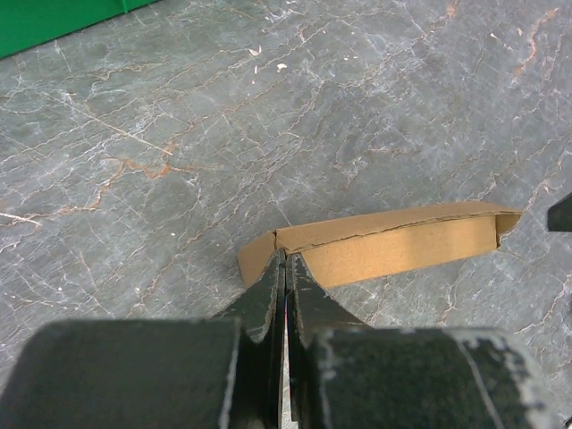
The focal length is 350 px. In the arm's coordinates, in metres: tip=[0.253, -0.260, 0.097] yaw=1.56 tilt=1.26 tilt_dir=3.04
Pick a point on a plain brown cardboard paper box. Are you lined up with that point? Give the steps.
Plain brown cardboard paper box: pixel (344, 250)
Where the gripper would land if lowered vertically: (252, 293)
Error right in the picture ≈ 0.027 m
Error up in the picture ≈ 0.006 m
Picture right, in the arm's axes = (cos(yaw), sin(yaw)) = (cos(1.56), sin(1.56)) = (0.011, 1.000)
Picture up, in the arm's axes = (-sin(yaw), cos(yaw)) = (-1.000, 0.011)
Move = error right × picture right + error up × picture up = 0.027 × (0.011, 1.000) + 0.006 × (-1.000, 0.011) = (-0.006, 0.027) m
Goal = tip + move = (0.253, -0.260) + (-0.006, 0.027) = (0.247, -0.233) m
Distance to move = √((-0.006)² + 0.027²) = 0.028 m
Lined up (within 0.02 m)? 0.028 ≥ 0.02, so no
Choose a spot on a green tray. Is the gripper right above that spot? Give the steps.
Green tray: pixel (30, 22)
Where the gripper would land if lowered vertically: (252, 293)
Error right in the picture ≈ -0.152 m
Error up in the picture ≈ 0.158 m
Picture right, in the arm's axes = (cos(yaw), sin(yaw)) = (cos(1.56), sin(1.56)) = (0.011, 1.000)
Picture up, in the arm's axes = (-sin(yaw), cos(yaw)) = (-1.000, 0.011)
Move = error right × picture right + error up × picture up = -0.152 × (0.011, 1.000) + 0.158 × (-1.000, 0.011) = (-0.160, -0.150) m
Goal = tip + move = (0.253, -0.260) + (-0.160, -0.150) = (0.093, -0.410) m
Distance to move = √((-0.160)² + (-0.150)²) = 0.219 m
Lined up (within 0.02 m)? 0.219 ≥ 0.02, so no
